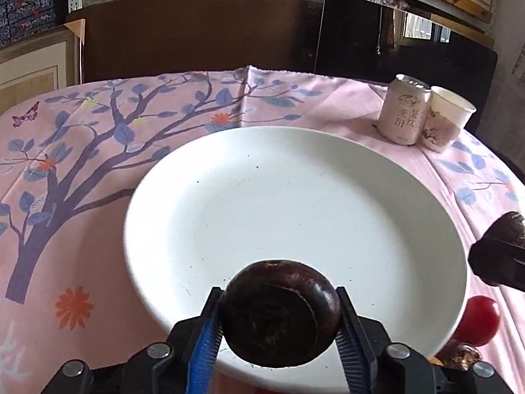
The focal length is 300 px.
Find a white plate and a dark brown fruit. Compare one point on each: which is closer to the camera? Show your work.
White plate: pixel (234, 198), depth ≈ 25.1 cm
Dark brown fruit: pixel (279, 310), depth ≈ 9.6 cm
Compare the depths: 9.6 < 25.1
Answer: dark brown fruit
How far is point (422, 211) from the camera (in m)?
0.246
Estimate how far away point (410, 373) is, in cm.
6.6
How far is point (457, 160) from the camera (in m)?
0.373
